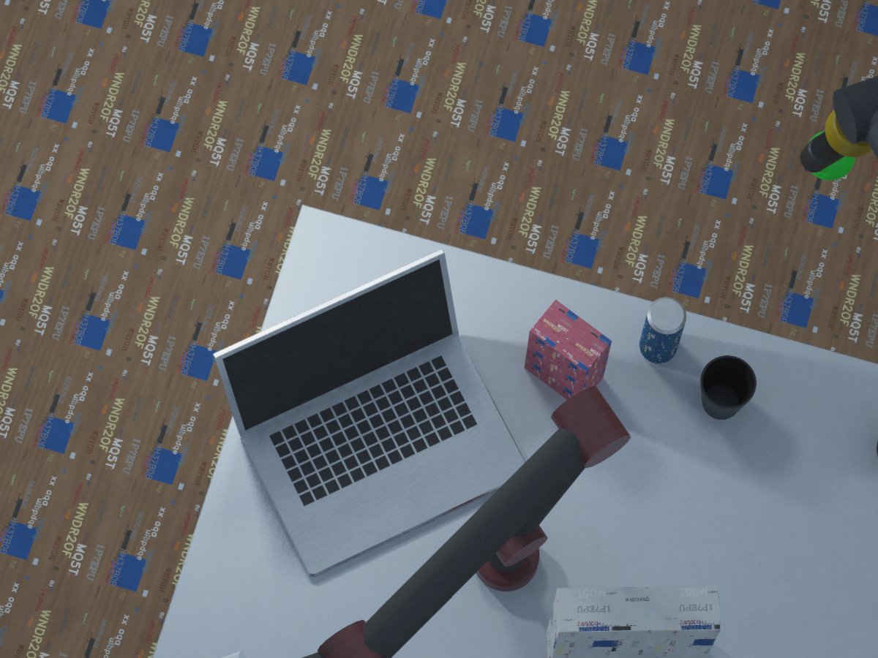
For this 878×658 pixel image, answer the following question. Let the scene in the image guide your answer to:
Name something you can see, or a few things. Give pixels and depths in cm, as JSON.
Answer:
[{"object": "cup", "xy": [726, 386], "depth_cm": 372.3}, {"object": "box", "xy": [566, 352], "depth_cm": 357.2}]

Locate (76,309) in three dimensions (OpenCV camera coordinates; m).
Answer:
(-0.600, -0.032, 4.451)

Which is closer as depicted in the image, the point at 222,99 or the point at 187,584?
the point at 187,584

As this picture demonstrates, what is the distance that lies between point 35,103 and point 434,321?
1.18 m

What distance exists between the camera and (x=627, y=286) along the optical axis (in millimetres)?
4478

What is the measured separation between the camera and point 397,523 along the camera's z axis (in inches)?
143.45

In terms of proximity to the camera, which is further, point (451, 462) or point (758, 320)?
point (758, 320)

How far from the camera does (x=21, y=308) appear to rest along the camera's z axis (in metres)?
4.45

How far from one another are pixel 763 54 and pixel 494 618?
140.9cm

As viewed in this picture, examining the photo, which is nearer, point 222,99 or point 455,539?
point 455,539

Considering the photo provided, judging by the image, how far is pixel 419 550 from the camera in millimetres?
3644

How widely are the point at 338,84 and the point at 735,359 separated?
47.01 inches

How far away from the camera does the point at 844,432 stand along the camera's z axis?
3.71 meters

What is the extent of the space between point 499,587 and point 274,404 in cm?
39.4

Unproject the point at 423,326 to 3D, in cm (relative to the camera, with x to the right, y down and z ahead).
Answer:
(-2.1, -0.4, 367.5)

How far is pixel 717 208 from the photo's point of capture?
4.53 meters

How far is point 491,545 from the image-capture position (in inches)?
126.77

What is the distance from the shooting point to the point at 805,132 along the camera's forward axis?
4575 mm
